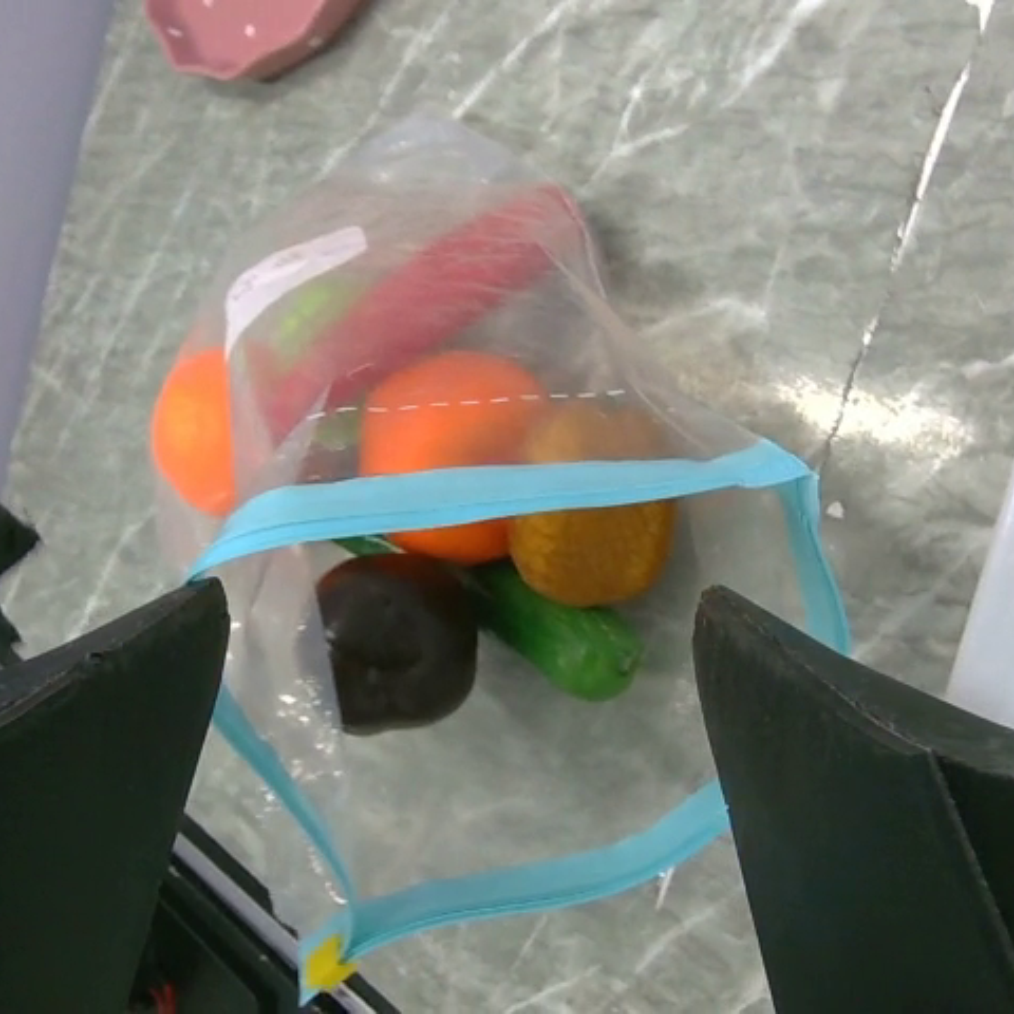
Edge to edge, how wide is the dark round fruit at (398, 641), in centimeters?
Roughly 5.2 centimeters.
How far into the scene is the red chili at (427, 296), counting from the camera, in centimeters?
Roughly 27.8 centimeters.
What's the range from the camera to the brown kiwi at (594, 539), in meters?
Roughly 0.246 meters.
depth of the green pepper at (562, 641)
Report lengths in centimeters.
Roughly 26.7 centimeters.
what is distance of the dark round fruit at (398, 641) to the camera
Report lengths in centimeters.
Roughly 26.4 centimeters.
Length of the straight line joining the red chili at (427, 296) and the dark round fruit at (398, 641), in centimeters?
Roughly 11.4 centimeters.
